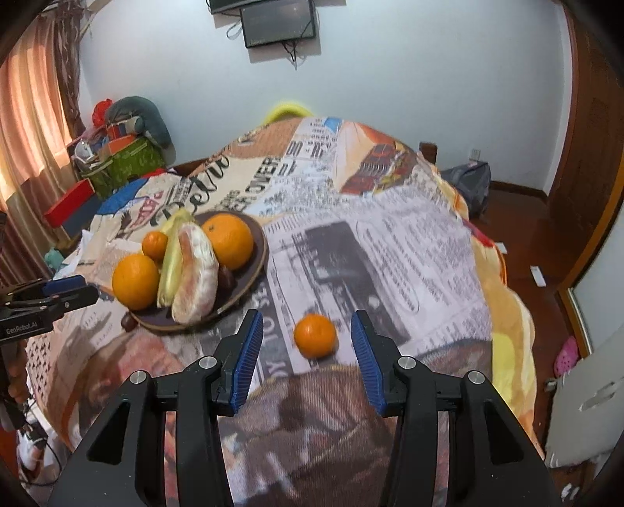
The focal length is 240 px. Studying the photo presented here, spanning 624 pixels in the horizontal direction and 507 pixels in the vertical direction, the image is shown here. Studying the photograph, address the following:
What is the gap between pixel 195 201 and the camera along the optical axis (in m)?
0.445

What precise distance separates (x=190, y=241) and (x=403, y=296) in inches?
8.62

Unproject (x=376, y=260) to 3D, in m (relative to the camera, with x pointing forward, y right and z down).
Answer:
(0.259, 0.079, 0.002)

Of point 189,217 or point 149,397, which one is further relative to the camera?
point 189,217

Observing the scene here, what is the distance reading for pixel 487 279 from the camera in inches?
9.52

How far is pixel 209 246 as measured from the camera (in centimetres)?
21.3

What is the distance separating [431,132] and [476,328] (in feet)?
4.898

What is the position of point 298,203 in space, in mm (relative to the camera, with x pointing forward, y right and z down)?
(361, -10, -84)

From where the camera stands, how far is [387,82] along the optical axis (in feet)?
3.467

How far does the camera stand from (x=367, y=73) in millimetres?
1038

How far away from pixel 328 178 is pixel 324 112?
1094mm

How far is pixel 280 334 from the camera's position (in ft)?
0.659

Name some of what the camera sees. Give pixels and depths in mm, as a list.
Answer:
- loose mandarin [315, 335]: 174 mm
- table [390, 254]: 265 mm
- dark brown plate [257, 269]: 244 mm

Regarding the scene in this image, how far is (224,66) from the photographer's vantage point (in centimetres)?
105.1

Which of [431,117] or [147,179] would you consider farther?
[431,117]

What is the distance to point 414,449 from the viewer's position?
0.137ft

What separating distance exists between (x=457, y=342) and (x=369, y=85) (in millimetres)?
1422

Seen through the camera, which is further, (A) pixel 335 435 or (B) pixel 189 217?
(B) pixel 189 217
